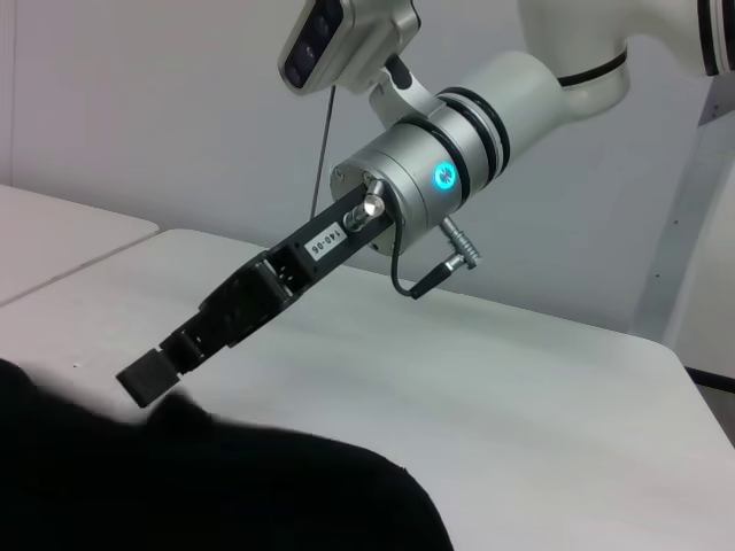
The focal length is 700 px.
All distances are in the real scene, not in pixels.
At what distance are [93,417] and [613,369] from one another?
47.2 centimetres

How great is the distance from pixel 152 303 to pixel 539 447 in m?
0.341

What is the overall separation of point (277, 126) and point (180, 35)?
0.147m

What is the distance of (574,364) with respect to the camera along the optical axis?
0.661 m

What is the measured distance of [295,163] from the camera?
82.5cm

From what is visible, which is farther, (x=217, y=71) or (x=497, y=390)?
(x=217, y=71)

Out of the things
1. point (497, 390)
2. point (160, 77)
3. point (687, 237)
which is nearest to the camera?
point (497, 390)

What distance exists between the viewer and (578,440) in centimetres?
52.0

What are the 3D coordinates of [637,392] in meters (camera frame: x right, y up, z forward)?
(0.247, -0.100, 0.627)

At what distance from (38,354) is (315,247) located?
0.255 metres

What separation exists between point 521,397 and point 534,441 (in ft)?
0.223

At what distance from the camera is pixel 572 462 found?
19.14 inches

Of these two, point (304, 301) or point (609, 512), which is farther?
point (304, 301)

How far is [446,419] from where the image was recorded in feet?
1.678

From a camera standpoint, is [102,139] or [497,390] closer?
[497,390]

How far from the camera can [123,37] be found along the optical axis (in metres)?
0.809

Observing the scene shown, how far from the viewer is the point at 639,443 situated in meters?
0.531

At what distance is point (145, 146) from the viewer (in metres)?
0.844

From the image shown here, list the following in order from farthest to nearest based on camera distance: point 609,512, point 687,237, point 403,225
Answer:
point 687,237, point 609,512, point 403,225

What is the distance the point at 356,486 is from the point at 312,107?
51.9 centimetres

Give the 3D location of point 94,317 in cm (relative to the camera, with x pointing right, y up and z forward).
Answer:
(-21.1, -3.0, 56.3)

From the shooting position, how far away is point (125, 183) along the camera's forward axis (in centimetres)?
86.1

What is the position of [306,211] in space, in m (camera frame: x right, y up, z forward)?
(-0.064, 0.082, 0.841)
